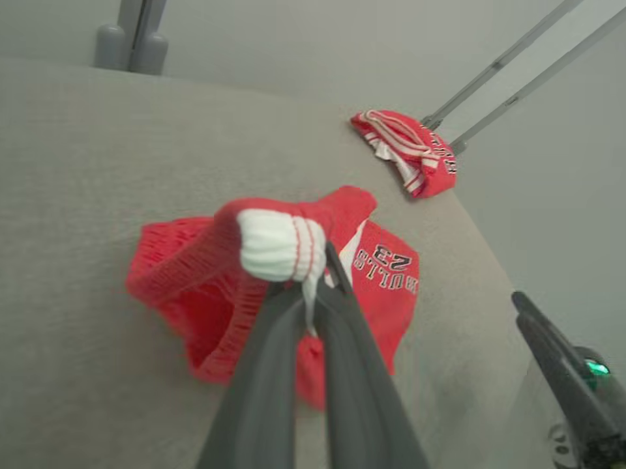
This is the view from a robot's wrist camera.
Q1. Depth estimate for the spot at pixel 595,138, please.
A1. 80.3 centimeters

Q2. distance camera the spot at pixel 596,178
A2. 80.6 centimeters

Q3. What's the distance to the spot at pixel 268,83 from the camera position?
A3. 74.2 centimeters

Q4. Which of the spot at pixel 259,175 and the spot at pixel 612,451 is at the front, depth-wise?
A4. The spot at pixel 612,451

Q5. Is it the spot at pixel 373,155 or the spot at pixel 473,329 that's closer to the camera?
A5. The spot at pixel 473,329

